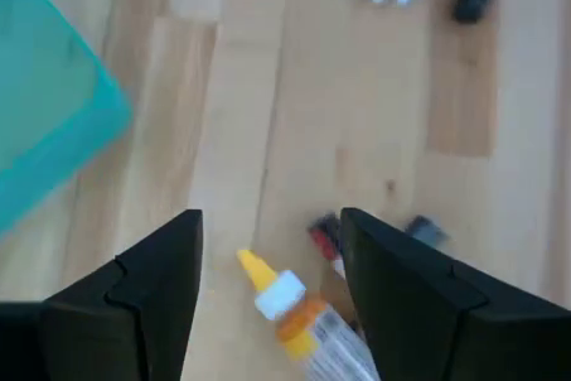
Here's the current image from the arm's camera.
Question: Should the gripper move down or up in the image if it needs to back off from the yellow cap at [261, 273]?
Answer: up

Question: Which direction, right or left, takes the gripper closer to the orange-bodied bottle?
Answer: right

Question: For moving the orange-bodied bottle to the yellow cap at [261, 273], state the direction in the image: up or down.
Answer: up

